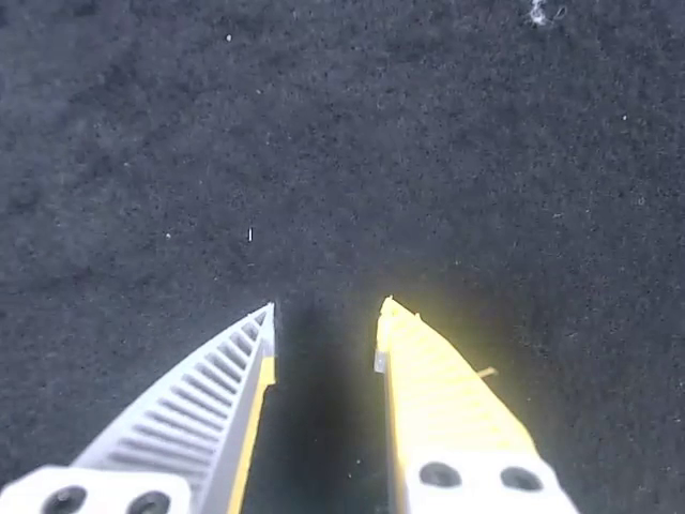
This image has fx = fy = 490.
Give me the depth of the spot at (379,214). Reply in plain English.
145 millimeters, roughly.
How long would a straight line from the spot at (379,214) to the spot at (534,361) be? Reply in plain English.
About 71 millimeters, straight-line.
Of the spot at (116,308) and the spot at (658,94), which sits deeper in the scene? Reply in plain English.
The spot at (658,94).
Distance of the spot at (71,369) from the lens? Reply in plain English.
Depth: 130 millimeters.
